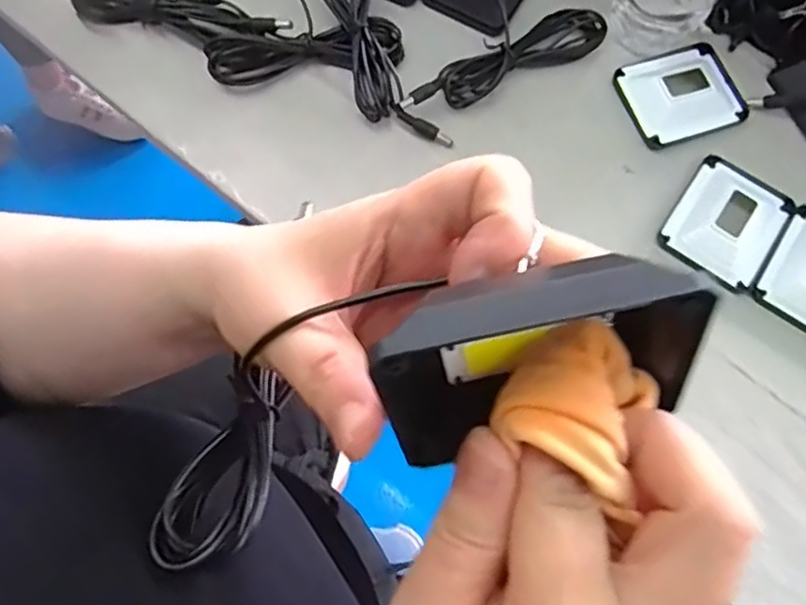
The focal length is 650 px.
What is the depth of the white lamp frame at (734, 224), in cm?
42.4
